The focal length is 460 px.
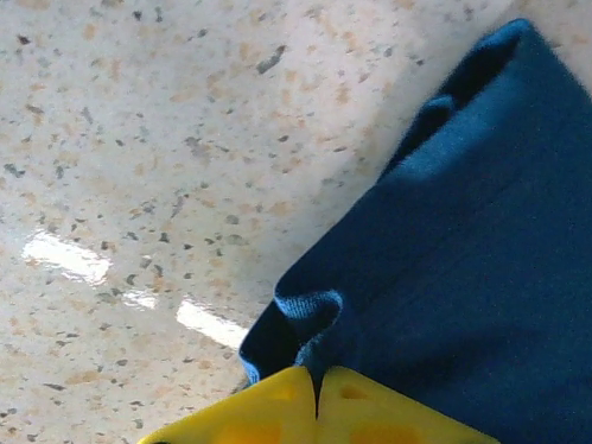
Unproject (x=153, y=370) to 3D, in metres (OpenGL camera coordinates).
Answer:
(-0.038, -0.040, -0.125)

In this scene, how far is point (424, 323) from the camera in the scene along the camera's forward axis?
126 millimetres

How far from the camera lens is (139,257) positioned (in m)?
0.11

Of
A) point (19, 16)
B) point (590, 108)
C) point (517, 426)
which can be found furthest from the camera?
point (517, 426)

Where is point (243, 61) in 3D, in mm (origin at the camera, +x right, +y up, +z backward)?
(-11, 35, -101)

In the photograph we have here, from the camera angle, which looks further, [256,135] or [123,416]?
[123,416]

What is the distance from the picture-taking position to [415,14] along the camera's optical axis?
103 millimetres

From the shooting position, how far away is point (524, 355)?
13.6 cm

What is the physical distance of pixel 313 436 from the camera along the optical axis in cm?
6.5

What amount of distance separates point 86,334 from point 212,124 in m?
0.06

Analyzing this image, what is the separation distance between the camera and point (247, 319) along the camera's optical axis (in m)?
0.12

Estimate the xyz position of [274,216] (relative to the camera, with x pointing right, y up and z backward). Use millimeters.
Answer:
(-5, 1, -115)

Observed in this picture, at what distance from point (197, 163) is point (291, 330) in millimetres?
49

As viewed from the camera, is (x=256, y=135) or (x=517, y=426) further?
(x=517, y=426)

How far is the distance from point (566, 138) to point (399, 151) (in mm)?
45

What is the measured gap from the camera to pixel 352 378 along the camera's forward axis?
0.08 metres

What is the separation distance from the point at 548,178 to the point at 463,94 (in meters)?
0.03

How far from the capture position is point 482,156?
0.11 m

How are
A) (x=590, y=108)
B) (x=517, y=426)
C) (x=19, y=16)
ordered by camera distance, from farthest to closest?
(x=517, y=426) > (x=590, y=108) > (x=19, y=16)

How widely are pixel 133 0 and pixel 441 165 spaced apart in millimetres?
76

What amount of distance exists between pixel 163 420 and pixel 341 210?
78mm

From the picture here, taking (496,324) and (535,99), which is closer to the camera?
(535,99)

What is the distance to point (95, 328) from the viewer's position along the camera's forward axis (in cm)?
11.8
